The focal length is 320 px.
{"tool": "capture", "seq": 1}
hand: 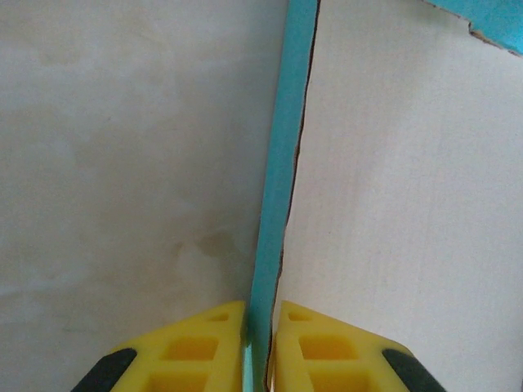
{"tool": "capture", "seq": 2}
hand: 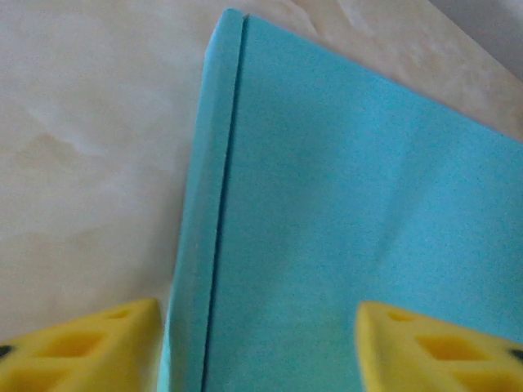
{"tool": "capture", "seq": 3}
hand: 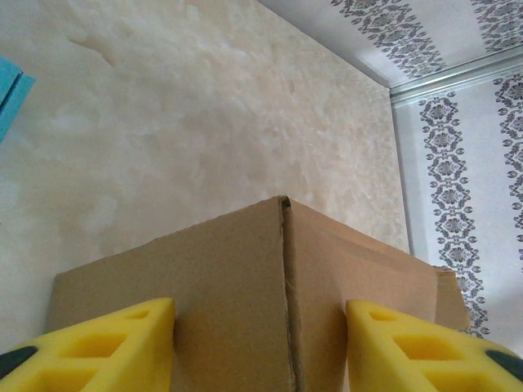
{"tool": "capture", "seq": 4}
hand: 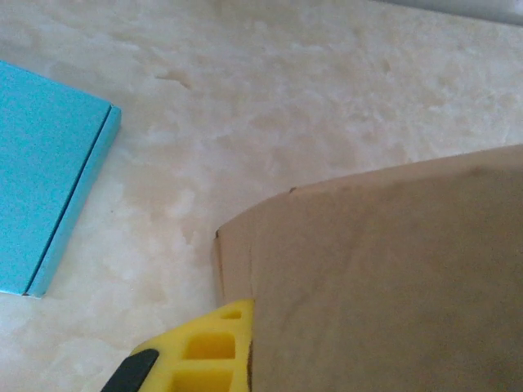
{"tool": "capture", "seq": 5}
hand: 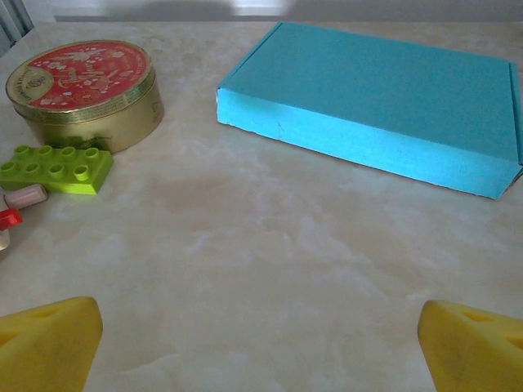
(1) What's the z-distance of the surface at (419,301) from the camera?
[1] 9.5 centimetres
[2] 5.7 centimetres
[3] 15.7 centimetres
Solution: 3
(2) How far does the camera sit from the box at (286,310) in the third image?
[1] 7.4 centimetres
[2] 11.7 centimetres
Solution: 1
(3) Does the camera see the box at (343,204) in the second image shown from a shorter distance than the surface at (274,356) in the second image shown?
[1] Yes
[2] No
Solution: 2
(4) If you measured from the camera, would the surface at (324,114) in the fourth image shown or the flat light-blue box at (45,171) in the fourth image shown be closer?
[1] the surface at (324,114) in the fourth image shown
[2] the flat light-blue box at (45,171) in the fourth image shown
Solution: 2
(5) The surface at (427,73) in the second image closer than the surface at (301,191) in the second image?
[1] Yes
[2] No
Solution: 2
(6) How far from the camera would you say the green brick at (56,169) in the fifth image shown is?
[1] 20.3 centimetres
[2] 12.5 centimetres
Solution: 1
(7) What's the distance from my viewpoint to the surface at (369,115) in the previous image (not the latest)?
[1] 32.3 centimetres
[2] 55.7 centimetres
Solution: 1
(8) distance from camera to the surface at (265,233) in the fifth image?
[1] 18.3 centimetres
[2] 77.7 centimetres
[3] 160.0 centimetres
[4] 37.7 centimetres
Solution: 1
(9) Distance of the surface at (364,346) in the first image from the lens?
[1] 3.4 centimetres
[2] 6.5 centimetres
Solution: 2
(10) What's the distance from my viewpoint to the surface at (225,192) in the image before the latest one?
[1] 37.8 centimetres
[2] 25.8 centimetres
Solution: 2
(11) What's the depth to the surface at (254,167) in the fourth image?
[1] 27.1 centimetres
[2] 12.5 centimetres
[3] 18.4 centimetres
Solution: 1
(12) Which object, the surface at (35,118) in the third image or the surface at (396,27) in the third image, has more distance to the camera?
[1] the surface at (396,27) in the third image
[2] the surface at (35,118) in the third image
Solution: 1
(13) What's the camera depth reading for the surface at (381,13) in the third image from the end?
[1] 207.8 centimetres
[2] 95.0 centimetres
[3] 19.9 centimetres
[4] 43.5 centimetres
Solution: 4
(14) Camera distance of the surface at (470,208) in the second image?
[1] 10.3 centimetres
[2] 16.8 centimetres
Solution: 2
